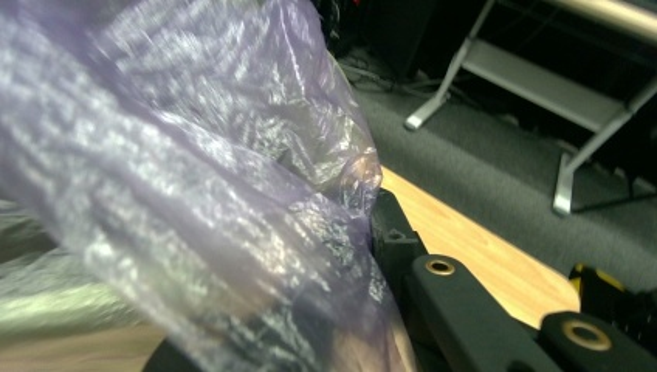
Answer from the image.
Question: The surface at <485, 244> or the surface at <426, 138>, farther from camera? Use a full sentence.
Answer: Comparing the surface at <485, 244> with the surface at <426, 138>, the object at greater depth is the surface at <426, 138>.

Question: In this picture, how far from the camera is the surface at <473, 228>? Use a full sentence.
Answer: The surface at <473, 228> lies at roughly 0.40 metres from the camera.

Question: The surface at <512, 180> is how far from the camera? Tell me briefly.
Answer: The surface at <512, 180> sits 1.58 metres from the camera.

Question: Guess how far the surface at <471, 158> is from the lens. Use a full sentence.
Answer: As far as I can tell, the surface at <471, 158> is 1.63 metres from the camera.

